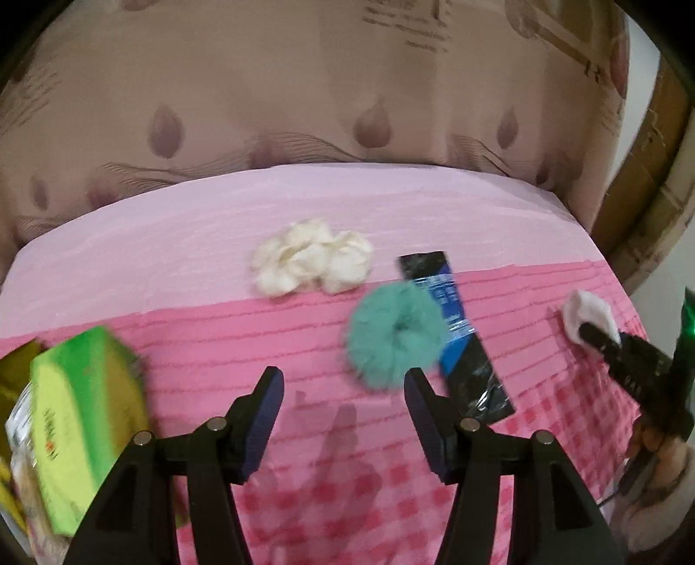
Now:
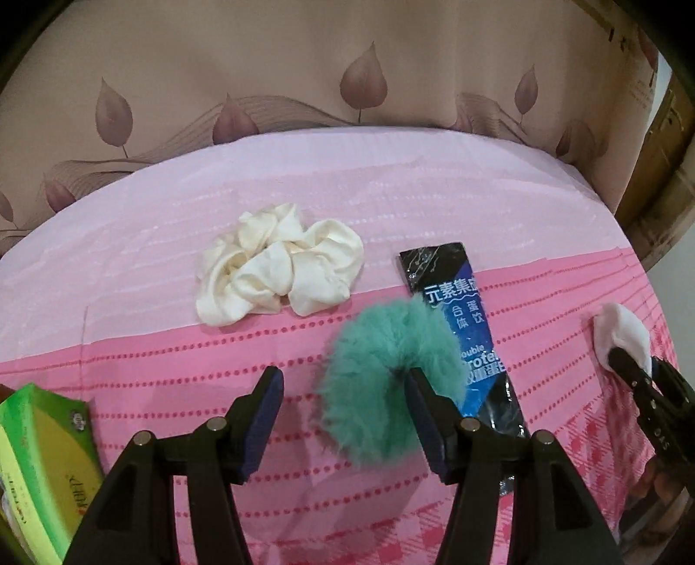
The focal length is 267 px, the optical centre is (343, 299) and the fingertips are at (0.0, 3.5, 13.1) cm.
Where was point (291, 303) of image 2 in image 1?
[323, 285]
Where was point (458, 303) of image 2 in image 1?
[440, 288]
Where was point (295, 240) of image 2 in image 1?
[328, 242]
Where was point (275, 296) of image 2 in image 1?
[312, 279]
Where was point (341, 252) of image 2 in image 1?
[358, 254]
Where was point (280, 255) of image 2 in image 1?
[318, 251]
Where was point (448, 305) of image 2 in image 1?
[433, 289]
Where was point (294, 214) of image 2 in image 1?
[326, 225]
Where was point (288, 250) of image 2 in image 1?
[323, 248]
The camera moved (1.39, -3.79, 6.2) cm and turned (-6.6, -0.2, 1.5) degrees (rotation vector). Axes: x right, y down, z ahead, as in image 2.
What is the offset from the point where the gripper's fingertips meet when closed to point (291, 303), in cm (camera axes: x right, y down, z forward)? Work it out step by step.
In image 1: (323, 285)
Lens distortion: small
With the camera's turn undone = (323, 285) rotated by (6.6, 0.2, -1.5) degrees = (323, 254)
Disparity in y = 254 - 303 = -49 px
Pixels from centre = 254 - 299 = -45 px
Depth = (focal length · move down - pixels from centre · move ahead) / disparity = (267 · (-3.79) - (-45) · 6.2) / (-49) = (-1011.93 - (-279)) / (-49) = -732.93 / (-49) = 15.0 cm
Right of the camera = (x - centre x) · depth / focal length = (291 - 343) · 15.0 / 267 = -2.9 cm
Down from the camera = (y - centre y) · depth / focal length = (303 - 299) · 15.0 / 267 = 0.2 cm
From the fingertips = (right, down, depth) - fingertips = (-2.9, 0.2, 15.0) - (0.0, 3.5, 13.1) = (-2.9, -3.3, 1.9) cm
Between the fingers? no
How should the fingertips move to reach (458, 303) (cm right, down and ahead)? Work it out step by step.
In image 1: (440, 288)
Lens distortion: small
With the camera's turn undone = (440, 288) rotated by (6.6, 0.2, -1.5) degrees = (442, 254)
Disparity in y = 254 - 303 = -49 px
Pixels from centre = 254 - 299 = -45 px
Depth = (focal length · move down - pixels from centre · move ahead) / disparity = (267 · (-3.79) - (-45) · 6.2) / (-49) = (-1011.93 - (-279)) / (-49) = -732.93 / (-49) = 15.0 cm
Right of the camera ≈ 6.9 cm
Down from the camera ≈ 0.2 cm
From the fingertips = (right, down, depth) - fingertips = (6.9, 0.2, 15.0) - (0.0, 3.5, 13.1) = (6.9, -3.3, 1.9) cm
Between the fingers? no
